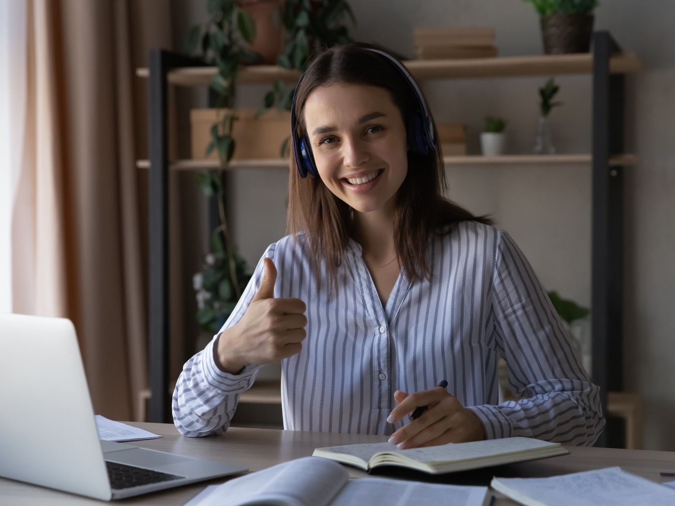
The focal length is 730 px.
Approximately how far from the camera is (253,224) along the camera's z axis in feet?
9.37

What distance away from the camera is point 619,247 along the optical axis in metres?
2.48

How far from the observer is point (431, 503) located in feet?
2.49

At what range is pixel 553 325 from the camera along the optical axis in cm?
128

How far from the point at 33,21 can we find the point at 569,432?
2087 mm

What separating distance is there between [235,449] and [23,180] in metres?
1.58

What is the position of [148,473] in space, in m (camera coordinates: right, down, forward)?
(-0.24, 0.28, 0.92)

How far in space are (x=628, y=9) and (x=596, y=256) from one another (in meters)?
0.93

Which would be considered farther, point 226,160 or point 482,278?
point 226,160

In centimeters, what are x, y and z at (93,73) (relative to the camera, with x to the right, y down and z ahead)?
(-83, -61, 249)

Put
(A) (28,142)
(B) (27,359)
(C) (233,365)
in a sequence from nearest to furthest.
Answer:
(B) (27,359), (C) (233,365), (A) (28,142)

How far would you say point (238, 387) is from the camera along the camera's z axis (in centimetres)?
122

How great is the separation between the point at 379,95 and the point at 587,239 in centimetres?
148

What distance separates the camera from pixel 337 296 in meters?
1.41

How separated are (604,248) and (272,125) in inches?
45.9

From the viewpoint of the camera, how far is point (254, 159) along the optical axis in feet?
8.32

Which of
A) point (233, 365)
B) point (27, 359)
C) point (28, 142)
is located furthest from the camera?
point (28, 142)

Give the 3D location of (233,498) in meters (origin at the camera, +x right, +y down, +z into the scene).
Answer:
(-0.11, 0.26, 0.76)

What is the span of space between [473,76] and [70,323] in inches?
80.6

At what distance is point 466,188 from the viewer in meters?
2.66

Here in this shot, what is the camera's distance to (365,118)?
4.36 feet

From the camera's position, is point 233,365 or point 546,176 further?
point 546,176

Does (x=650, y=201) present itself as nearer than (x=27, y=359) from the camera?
No
